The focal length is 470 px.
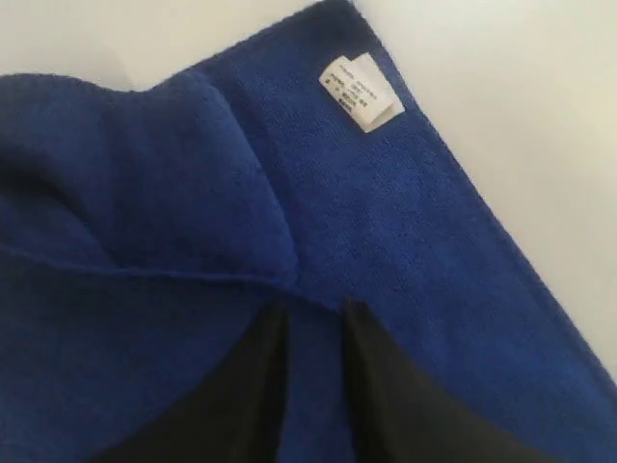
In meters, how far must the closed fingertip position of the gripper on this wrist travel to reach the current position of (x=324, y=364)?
0.019

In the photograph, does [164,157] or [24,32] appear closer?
[164,157]

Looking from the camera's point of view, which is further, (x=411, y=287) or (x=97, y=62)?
(x=97, y=62)

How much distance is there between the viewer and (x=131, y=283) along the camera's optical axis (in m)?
0.136

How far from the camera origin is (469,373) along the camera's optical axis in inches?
5.37

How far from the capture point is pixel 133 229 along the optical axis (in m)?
0.146

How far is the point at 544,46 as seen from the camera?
171mm

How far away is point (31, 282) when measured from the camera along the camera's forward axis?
0.130 meters

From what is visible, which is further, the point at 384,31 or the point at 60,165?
the point at 384,31

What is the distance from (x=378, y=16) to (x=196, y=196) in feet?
0.310

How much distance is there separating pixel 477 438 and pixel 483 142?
0.116 metres

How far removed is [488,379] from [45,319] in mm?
123

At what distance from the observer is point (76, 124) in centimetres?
15.0

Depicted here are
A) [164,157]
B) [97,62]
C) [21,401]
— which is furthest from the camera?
[97,62]

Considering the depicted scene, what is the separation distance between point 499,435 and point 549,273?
0.094 m

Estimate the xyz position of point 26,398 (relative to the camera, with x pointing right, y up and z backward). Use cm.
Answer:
(-7.2, -4.9, -12.4)

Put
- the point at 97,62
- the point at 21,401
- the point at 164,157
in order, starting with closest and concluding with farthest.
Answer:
the point at 21,401, the point at 164,157, the point at 97,62

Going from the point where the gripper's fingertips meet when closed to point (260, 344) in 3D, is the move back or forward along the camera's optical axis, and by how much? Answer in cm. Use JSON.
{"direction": "back", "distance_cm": 2.7}

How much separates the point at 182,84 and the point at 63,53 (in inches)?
2.53

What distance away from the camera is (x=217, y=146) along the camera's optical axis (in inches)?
5.99

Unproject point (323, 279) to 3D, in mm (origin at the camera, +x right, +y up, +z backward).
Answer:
(5, -21, -144)

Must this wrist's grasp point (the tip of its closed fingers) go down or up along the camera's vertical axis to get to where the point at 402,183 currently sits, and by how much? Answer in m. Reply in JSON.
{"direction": "up", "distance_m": 0.040}

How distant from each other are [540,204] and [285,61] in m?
0.096

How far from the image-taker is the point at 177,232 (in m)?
0.145

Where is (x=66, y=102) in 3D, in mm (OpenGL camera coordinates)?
(-76, 34, -151)

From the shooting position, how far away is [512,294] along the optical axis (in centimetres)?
14.3

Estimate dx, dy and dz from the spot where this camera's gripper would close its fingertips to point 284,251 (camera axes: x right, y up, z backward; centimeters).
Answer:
(-0.8, 1.9, -2.3)
